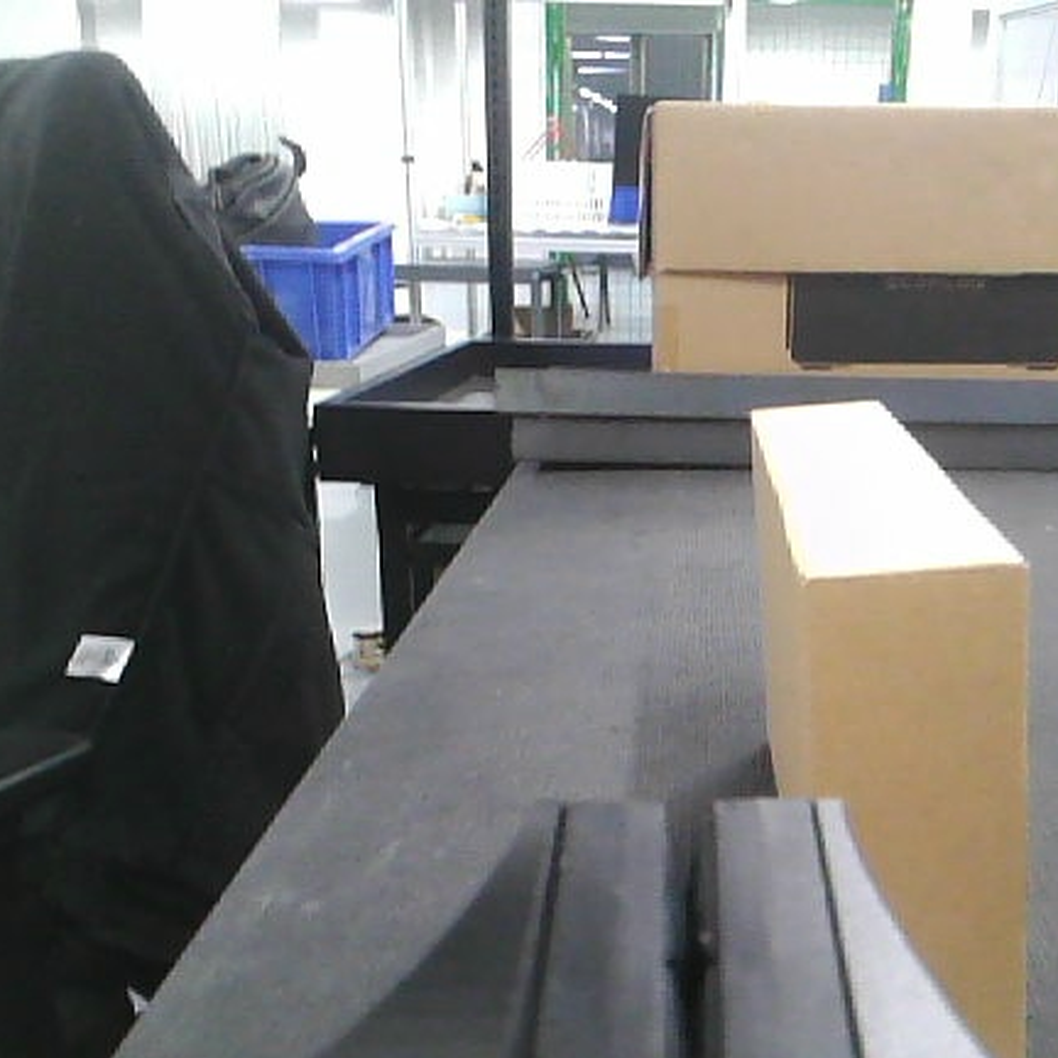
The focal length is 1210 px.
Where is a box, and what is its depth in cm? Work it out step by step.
Pixel: (826, 238)
Edges: (934, 374), (937, 110)
Size in pixels = sqrt((937 - 934)^2 + (374 - 110)^2) = 264 px
Real size: about 21.2 cm
Depth = focal length * real size / size in pixels = 1210 * 21.2 / 264 = 97.2 cm
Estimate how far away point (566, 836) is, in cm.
10.2
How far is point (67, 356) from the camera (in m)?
0.888
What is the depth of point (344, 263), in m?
1.655
